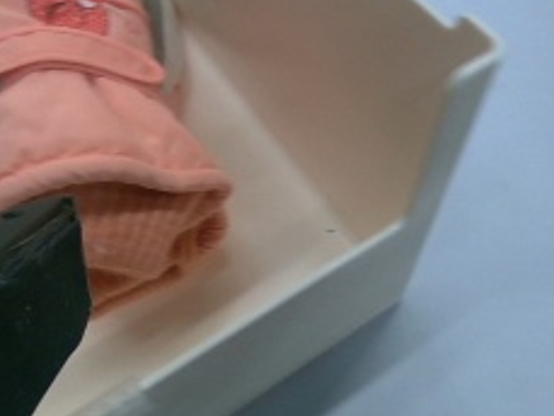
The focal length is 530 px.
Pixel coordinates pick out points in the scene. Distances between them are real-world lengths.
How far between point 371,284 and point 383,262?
0.048 ft

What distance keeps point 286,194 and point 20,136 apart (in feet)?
0.431

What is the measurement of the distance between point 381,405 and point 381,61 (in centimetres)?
13.5

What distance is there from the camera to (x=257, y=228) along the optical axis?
0.833 feet

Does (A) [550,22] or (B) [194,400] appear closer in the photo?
(B) [194,400]

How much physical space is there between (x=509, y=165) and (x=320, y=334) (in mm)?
142

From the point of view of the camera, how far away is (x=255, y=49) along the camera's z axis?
0.252 m

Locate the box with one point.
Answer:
(441, 131)

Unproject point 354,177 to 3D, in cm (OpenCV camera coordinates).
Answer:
(3.3, -1.3, 22.4)

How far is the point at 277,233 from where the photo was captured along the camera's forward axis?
252 millimetres

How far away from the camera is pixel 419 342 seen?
0.224m

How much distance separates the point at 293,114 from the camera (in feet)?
0.809

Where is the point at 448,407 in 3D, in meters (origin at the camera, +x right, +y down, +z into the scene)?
(0.071, 0.082, 0.209)

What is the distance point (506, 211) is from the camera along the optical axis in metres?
0.252

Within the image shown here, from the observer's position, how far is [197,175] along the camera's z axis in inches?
7.19

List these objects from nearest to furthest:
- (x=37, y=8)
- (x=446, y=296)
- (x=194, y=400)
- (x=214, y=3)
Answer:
(x=194, y=400), (x=37, y=8), (x=446, y=296), (x=214, y=3)

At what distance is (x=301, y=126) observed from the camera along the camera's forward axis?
0.804 feet
